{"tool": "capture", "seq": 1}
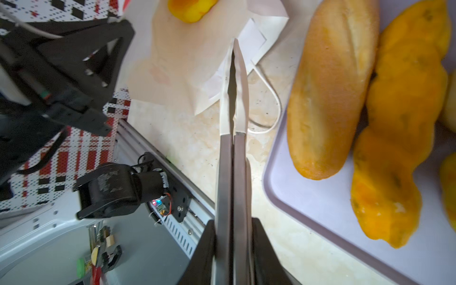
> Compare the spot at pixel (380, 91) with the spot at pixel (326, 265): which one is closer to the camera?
spot at pixel (380, 91)
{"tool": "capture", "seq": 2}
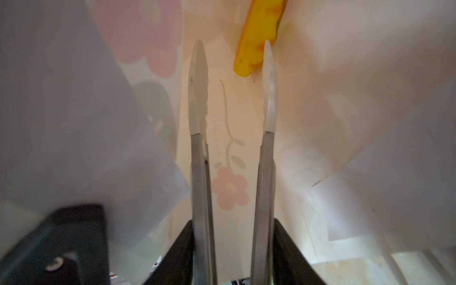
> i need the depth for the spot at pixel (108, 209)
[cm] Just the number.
6.6
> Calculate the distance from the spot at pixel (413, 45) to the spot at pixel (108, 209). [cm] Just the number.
16.9
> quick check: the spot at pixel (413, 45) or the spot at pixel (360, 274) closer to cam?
spot at pixel (413, 45)
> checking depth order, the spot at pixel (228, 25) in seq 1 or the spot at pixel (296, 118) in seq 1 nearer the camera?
spot at pixel (296, 118) in seq 1
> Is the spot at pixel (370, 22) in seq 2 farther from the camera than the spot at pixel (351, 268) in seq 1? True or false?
false
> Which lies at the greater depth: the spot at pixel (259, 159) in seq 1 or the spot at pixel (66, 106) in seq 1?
spot at pixel (259, 159) in seq 1
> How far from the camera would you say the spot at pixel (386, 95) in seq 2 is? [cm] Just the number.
9.8
